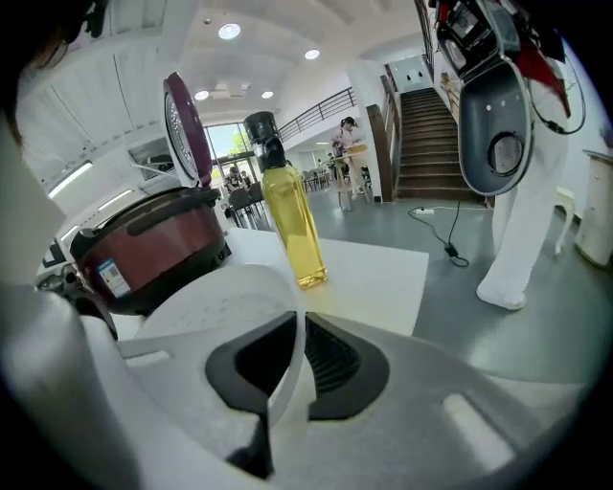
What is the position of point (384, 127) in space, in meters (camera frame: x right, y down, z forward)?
(1.002, -1.398, 1.367)

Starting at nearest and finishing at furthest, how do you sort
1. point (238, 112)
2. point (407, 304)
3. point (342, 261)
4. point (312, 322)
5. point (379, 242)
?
point (312, 322), point (407, 304), point (342, 261), point (379, 242), point (238, 112)

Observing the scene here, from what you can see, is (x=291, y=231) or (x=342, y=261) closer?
(x=291, y=231)

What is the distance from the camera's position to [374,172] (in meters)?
1.75

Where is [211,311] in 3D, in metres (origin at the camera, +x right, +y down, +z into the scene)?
(-0.123, 0.094, 0.163)

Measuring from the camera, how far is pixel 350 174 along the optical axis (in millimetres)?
2113

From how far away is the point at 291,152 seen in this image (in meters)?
6.03

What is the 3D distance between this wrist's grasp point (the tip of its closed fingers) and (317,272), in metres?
0.07

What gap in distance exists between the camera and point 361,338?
63mm

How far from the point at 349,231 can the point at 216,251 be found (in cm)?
144.3

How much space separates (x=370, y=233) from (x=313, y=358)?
1.40 metres

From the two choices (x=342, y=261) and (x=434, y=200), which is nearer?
(x=342, y=261)

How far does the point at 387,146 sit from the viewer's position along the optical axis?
147.1 cm

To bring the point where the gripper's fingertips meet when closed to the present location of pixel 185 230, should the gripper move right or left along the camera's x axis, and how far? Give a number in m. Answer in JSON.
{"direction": "left", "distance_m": 0.205}

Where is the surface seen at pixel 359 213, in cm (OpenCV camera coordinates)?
(74.5, -36.0, 181.5)

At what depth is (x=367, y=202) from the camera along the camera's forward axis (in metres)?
2.06

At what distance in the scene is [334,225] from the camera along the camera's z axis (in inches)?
71.89

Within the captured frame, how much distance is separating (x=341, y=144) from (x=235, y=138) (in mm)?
5485

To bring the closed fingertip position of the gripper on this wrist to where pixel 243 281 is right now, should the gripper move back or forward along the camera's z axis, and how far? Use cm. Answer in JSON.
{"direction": "forward", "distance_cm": 5.6}

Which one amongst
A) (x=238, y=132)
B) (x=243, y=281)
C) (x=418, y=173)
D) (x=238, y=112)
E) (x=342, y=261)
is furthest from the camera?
(x=238, y=132)

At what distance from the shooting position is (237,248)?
0.39 m

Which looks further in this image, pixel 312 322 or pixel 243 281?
pixel 243 281

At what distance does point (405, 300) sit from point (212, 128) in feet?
24.23

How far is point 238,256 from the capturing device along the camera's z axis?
1.083 ft

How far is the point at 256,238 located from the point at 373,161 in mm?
1970

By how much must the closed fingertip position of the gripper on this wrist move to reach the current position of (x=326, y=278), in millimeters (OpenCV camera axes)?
(37, -4, 79)

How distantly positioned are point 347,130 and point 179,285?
293.4cm
